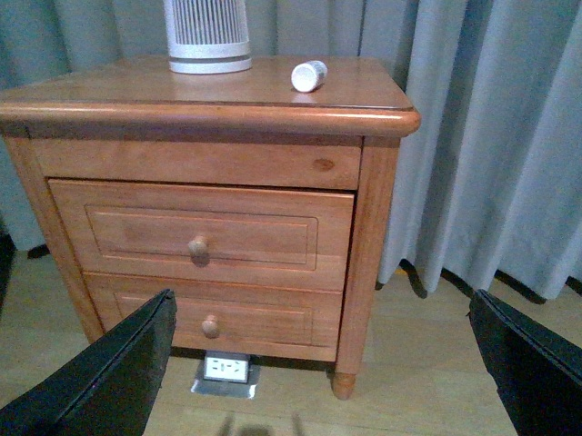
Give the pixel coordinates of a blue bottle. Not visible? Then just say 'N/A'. N/A
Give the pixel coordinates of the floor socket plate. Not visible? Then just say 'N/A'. (225,369)
